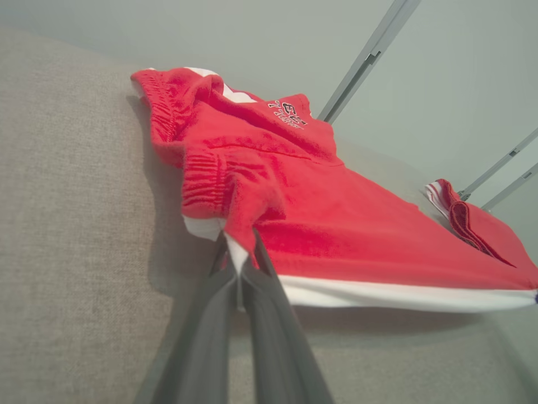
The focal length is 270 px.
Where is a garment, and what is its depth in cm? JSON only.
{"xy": [401, 271], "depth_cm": 16.4}
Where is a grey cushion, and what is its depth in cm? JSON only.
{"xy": [47, 262], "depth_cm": 11.6}
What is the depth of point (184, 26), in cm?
59.3
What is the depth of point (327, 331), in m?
0.16
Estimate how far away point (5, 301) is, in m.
0.10
